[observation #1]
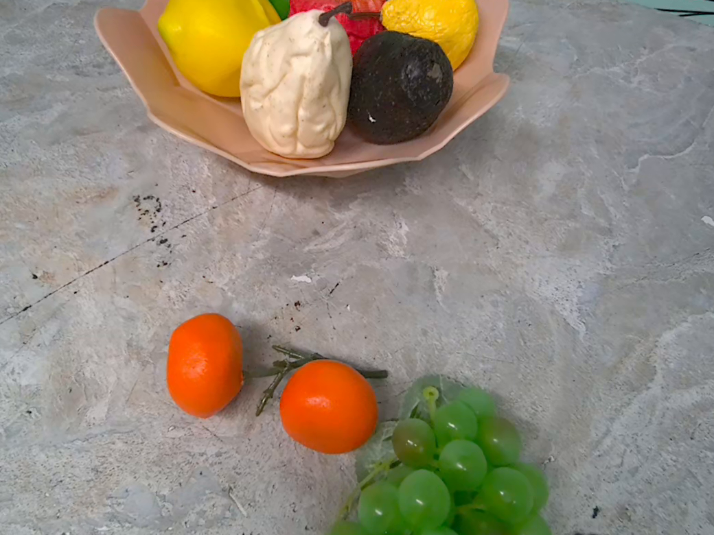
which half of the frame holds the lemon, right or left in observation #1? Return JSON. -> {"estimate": "left"}
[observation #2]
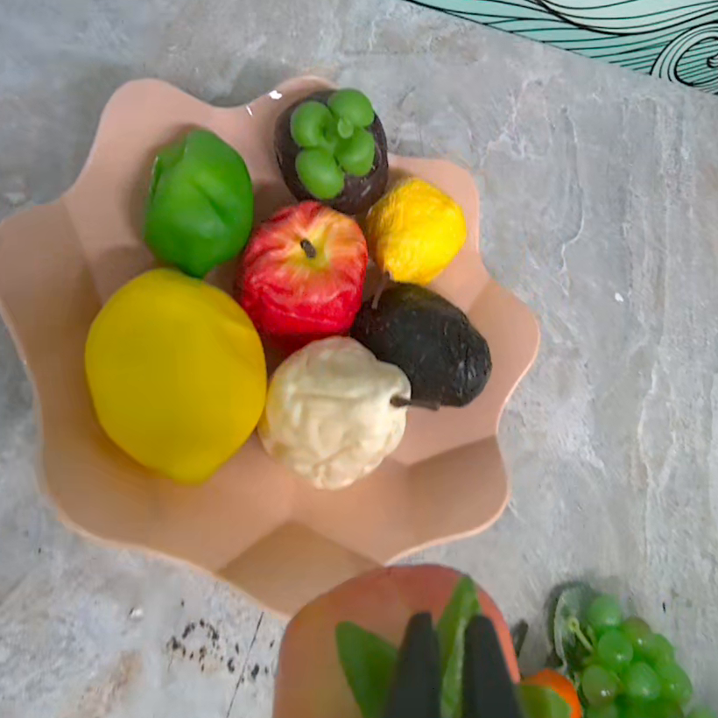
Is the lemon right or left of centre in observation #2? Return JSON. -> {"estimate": "left"}
